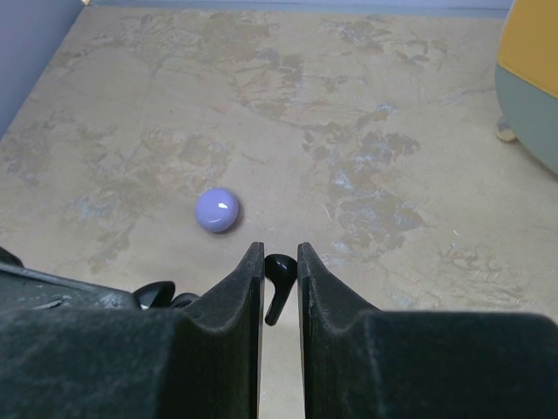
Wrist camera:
In a re-render with exponential distance fog, which would show weaker contrast, the lavender round puck or the small black comma-shaped earbud @ x=277, y=272?
(A) the small black comma-shaped earbud
(B) the lavender round puck
B
In a depth map where nearer surfaces are rendered brighter, which of the small black comma-shaped earbud @ x=277, y=272 or the lavender round puck would appear darker?
(A) the small black comma-shaped earbud
(B) the lavender round puck
B
